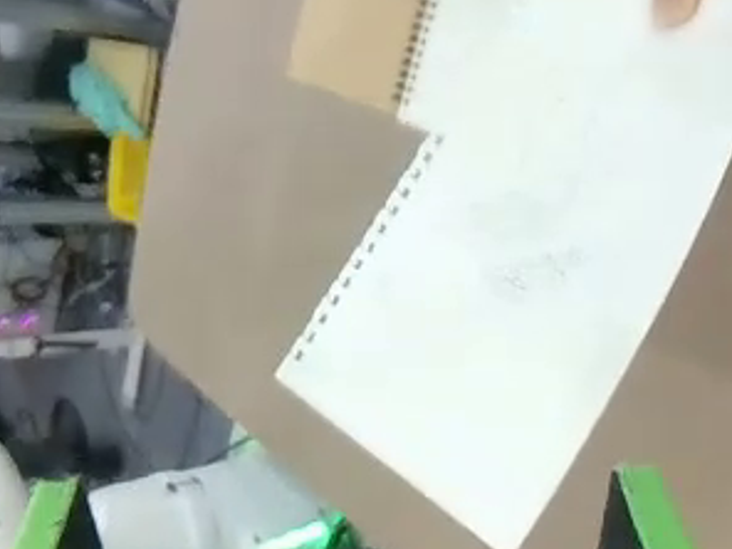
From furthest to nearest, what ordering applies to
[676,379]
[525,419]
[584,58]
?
[676,379] > [584,58] > [525,419]

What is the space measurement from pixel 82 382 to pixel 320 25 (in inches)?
105.19

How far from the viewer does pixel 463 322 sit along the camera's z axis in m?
0.297

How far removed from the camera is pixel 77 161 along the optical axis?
8.398 feet

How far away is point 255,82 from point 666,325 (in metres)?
0.413

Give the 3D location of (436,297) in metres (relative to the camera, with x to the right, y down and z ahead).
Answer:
(0.024, 0.008, 0.309)

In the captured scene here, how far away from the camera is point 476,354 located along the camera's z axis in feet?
0.947

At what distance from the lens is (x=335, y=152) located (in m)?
0.654

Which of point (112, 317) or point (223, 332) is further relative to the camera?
point (112, 317)

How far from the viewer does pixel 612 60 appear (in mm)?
313

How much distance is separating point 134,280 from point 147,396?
75.24 inches

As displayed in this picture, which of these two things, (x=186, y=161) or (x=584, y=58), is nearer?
(x=584, y=58)

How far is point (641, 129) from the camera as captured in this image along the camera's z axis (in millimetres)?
290

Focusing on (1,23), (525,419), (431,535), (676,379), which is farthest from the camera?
(1,23)

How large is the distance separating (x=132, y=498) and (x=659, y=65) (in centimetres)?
65.7

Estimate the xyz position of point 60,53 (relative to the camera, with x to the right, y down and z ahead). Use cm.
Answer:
(-87.0, -62.3, 239.3)

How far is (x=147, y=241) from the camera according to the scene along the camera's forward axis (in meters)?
0.875

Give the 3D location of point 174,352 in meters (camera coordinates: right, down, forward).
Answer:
(-0.183, 0.074, 0.841)

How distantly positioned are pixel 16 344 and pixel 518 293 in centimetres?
242.8

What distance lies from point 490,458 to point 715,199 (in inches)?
9.33

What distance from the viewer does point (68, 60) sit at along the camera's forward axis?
2.388 m

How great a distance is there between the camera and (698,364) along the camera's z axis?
1.448 ft

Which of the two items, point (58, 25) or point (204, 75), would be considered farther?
point (58, 25)
